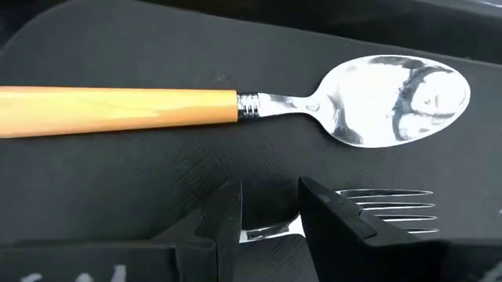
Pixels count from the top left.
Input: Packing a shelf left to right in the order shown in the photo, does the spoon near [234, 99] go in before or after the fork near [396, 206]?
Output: before
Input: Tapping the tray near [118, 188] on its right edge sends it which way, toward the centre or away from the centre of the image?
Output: away from the centre
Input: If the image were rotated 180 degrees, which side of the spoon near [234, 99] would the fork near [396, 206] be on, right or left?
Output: left
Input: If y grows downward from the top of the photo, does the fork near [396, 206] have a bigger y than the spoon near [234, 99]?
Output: yes
